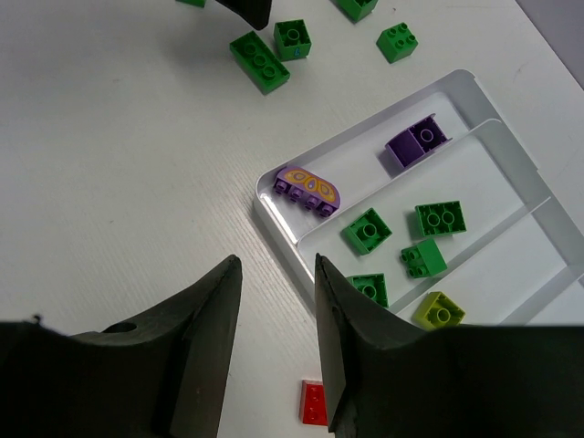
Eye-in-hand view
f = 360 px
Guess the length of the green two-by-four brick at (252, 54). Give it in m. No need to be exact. 0.07 m
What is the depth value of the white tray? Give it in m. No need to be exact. 0.38 m
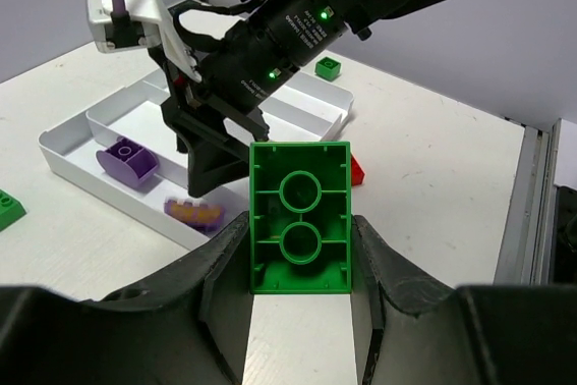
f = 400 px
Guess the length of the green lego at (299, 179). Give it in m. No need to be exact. 0.05 m
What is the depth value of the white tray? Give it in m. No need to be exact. 0.61 m
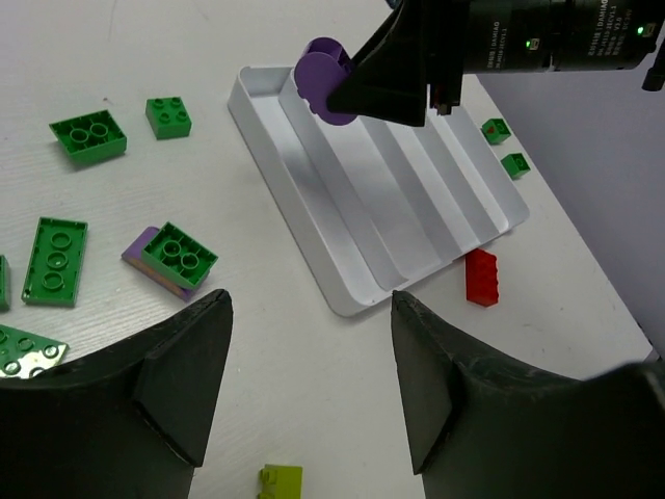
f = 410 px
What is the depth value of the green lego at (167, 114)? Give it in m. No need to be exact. 0.37 m
